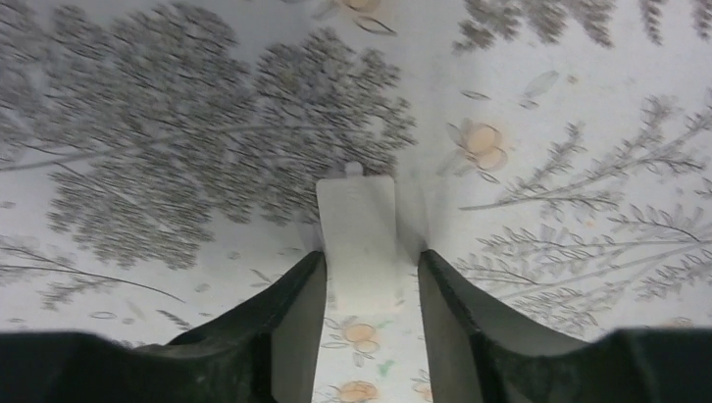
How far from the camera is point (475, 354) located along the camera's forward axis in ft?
0.21

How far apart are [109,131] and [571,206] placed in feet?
0.47

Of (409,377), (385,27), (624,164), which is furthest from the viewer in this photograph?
(409,377)

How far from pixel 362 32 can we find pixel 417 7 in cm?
1.5

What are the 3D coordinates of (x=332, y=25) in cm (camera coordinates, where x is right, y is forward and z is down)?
(-0.6, 10.6, -4.4)

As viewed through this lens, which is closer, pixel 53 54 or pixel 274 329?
pixel 274 329

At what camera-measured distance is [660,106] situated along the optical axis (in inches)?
4.63

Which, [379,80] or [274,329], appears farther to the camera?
[379,80]

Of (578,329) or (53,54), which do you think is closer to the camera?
(53,54)

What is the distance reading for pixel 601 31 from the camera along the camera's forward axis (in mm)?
106

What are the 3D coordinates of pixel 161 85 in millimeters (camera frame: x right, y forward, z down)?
(-51, 115, -31)

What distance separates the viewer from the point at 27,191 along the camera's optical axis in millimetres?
134

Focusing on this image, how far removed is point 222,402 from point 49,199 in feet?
0.39

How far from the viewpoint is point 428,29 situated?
0.11 meters

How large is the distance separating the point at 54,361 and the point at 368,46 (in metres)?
0.10

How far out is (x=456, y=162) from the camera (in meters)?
0.13

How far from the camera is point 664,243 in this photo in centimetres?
14.7

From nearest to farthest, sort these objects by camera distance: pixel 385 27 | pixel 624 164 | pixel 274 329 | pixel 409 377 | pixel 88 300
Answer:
pixel 274 329 → pixel 385 27 → pixel 624 164 → pixel 88 300 → pixel 409 377

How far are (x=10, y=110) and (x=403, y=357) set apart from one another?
0.530 ft

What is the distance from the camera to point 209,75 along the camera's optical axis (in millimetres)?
113

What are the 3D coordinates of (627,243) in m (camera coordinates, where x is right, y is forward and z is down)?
(0.098, 0.147, 0.015)

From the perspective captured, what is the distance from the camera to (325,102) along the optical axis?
0.386 feet

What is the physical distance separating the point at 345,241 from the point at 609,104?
91mm
